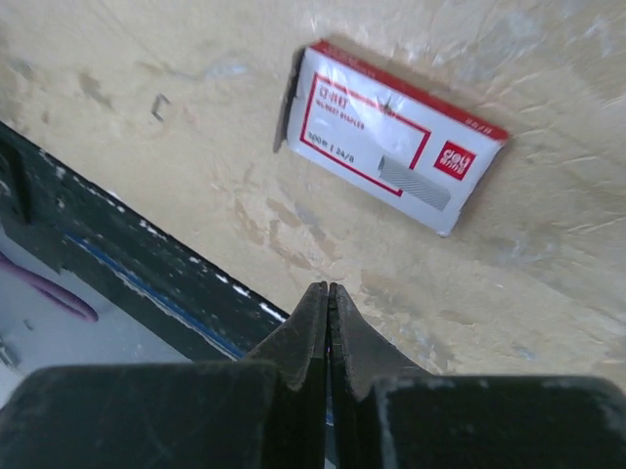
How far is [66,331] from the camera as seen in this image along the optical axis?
0.45 m

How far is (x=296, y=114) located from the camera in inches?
5.99

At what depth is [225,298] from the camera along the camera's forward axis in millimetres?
260

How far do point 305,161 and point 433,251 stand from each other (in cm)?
6.3

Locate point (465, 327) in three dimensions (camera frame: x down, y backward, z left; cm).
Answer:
(4.0, -17.9, -6.6)

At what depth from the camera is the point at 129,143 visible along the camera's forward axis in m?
0.23

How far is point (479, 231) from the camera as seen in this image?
5.94 inches

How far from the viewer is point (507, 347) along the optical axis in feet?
0.57

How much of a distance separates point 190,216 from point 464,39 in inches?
6.64

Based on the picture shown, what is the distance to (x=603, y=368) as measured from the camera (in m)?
0.15

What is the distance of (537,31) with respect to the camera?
0.362ft

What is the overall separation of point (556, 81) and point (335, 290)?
8.7cm

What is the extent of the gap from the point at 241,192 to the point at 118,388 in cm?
17.6

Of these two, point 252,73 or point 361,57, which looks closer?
point 361,57

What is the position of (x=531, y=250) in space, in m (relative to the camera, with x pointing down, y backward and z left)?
(0.006, -0.144, -0.076)

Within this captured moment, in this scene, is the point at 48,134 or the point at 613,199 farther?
the point at 48,134

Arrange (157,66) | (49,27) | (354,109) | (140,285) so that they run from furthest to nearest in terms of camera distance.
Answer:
(140,285)
(49,27)
(157,66)
(354,109)
